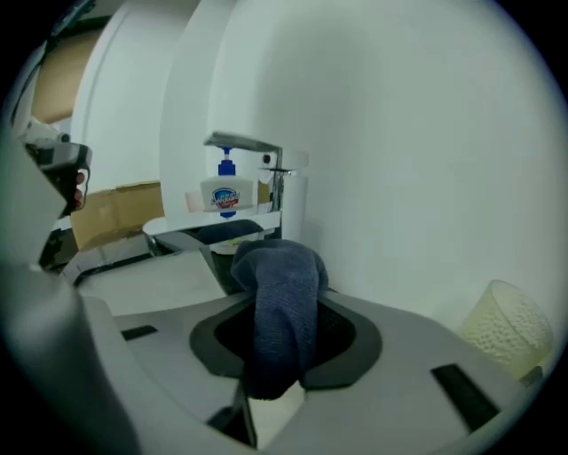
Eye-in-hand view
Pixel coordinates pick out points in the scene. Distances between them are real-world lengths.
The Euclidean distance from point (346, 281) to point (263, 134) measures 31.5 centimetres.
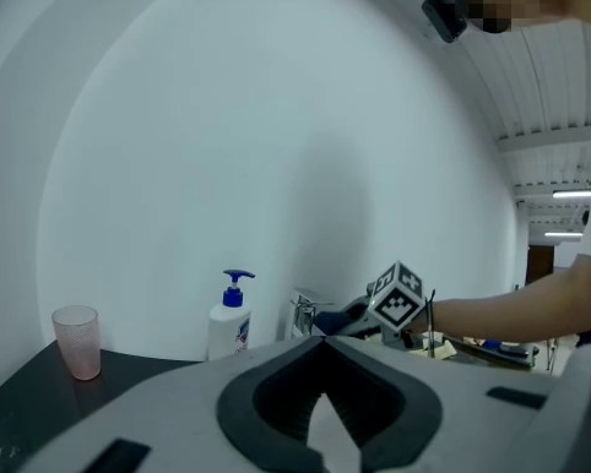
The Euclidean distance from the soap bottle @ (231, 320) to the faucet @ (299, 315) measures 12.9 centimetres.
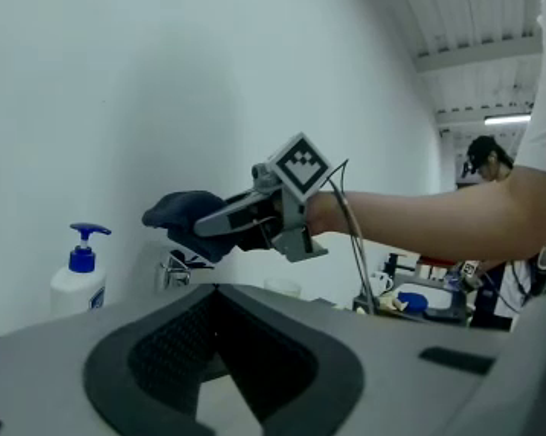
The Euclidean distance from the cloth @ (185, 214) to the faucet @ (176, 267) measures 8.4 centimetres.
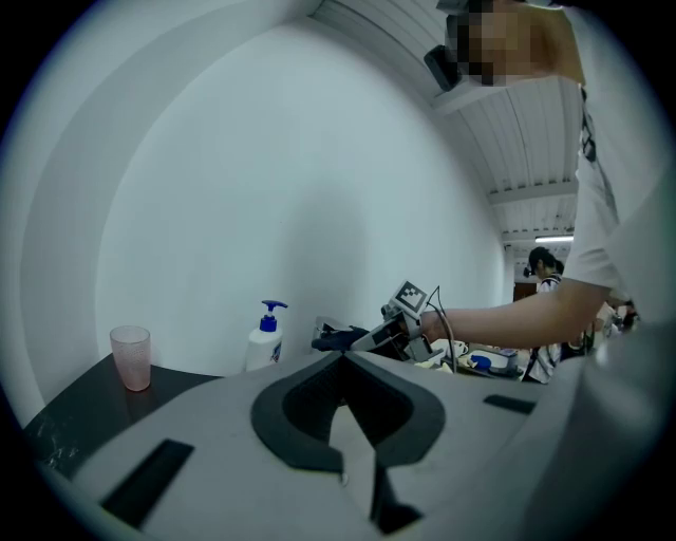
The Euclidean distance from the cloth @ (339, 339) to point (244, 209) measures 35.0 centimetres.
